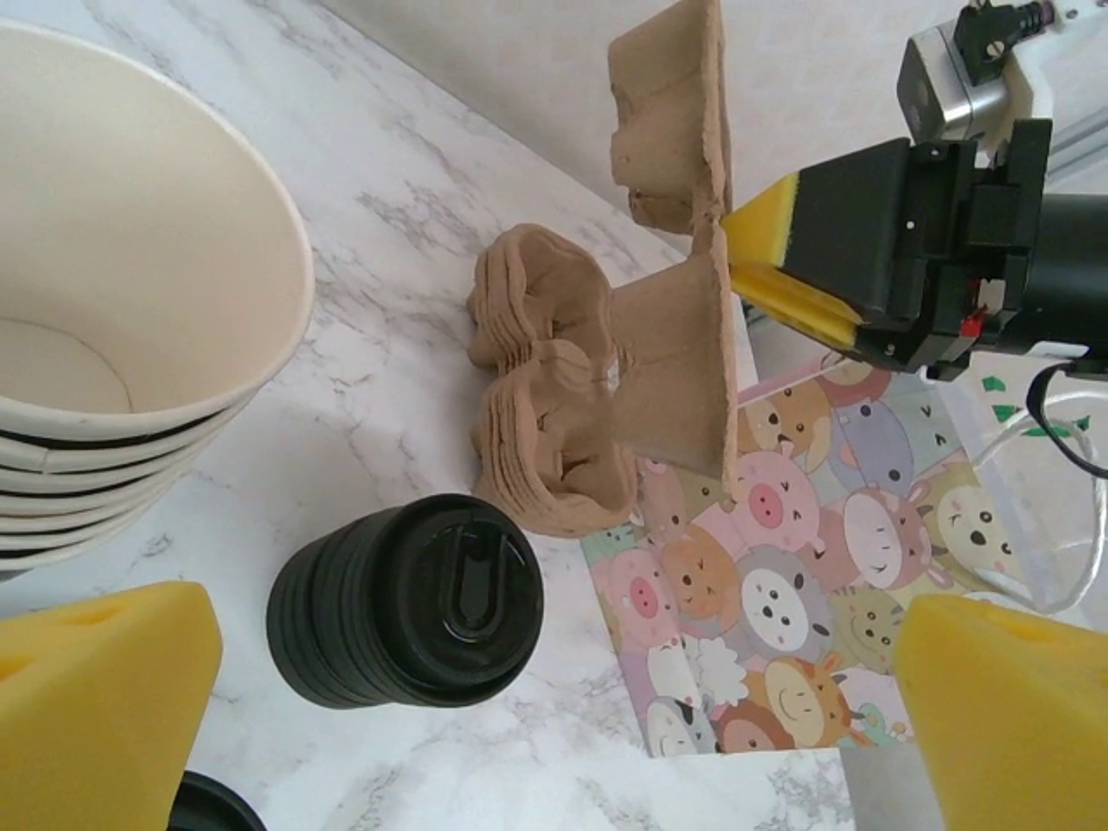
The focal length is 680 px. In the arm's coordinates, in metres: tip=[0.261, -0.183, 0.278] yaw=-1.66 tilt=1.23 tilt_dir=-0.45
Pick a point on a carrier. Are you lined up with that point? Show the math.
Carrier: at (684, 331)
Where the gripper would land if lowered vertically: (60, 745)
Error right in the picture ≈ 0.098 m
Error up in the picture ≈ 0.130 m
Picture right, in the arm's axes = (cos(yaw), sin(yaw)) = (cos(-1.66), sin(-1.66)) = (-0.089, -0.996)
Picture up, in the arm's axes = (-sin(yaw), cos(yaw)) = (0.996, -0.089)
Move = error right · picture right + error up · picture up = 0.098 · (-0.089, -0.996) + 0.130 · (0.996, -0.089) = (0.121, -0.109) m
Goal = tip + move = (0.261, -0.183) + (0.121, -0.109) = (0.382, -0.292) m
Distance to move = √(0.121² + (-0.109)²) = 0.163 m
Lined up (within 0.02 m)? 0.163 ≥ 0.02, so no
